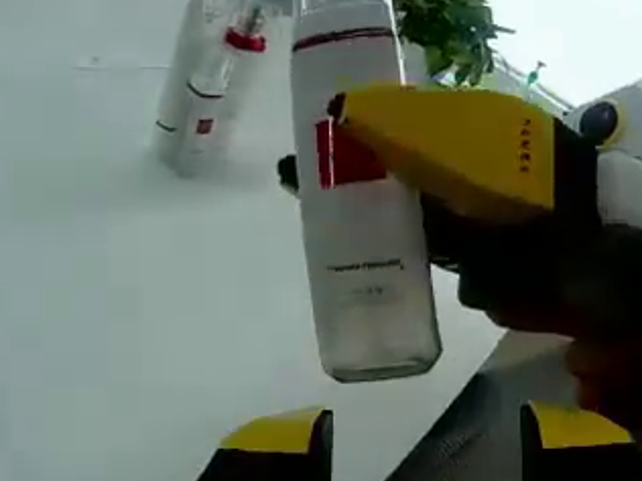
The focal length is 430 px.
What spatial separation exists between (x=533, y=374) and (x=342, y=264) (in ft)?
0.823

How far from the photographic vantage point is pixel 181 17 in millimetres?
825

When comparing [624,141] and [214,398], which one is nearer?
[624,141]

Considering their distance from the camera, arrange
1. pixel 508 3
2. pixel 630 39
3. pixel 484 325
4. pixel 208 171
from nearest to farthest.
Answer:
pixel 484 325
pixel 208 171
pixel 630 39
pixel 508 3

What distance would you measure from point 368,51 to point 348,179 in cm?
3.2

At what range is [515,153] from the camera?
0.271 ft

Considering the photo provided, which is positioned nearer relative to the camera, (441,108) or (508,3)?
(441,108)

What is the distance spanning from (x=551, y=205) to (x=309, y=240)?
55mm

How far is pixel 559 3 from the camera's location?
76.24 inches

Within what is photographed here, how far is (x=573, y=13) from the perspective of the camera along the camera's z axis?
190.5 cm

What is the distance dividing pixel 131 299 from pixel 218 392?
0.083 metres

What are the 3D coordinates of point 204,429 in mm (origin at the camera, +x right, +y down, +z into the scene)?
(-66, 99, 209)

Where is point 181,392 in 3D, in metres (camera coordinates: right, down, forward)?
(-0.081, 0.084, 0.221)

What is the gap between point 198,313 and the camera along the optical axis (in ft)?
0.889

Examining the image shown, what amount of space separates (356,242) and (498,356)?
0.303 meters

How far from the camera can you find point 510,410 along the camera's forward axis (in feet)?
0.853

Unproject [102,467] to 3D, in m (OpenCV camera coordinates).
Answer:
(-0.112, 0.108, 0.168)

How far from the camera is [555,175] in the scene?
8.4 cm

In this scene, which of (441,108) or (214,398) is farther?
(214,398)

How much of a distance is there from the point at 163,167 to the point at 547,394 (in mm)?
368

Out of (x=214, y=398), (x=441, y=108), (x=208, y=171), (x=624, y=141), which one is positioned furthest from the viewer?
(x=208, y=171)

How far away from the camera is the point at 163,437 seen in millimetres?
195

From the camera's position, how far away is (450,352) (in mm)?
327
